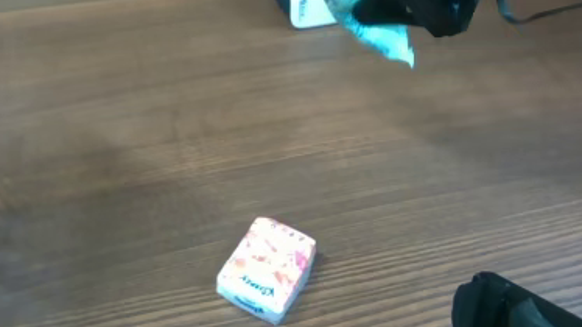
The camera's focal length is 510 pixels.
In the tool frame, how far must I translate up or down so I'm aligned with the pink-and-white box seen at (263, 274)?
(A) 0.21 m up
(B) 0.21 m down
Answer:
(B)
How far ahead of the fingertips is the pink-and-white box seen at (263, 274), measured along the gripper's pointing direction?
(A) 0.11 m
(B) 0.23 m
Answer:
(B)
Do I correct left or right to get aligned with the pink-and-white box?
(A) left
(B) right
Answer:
(B)
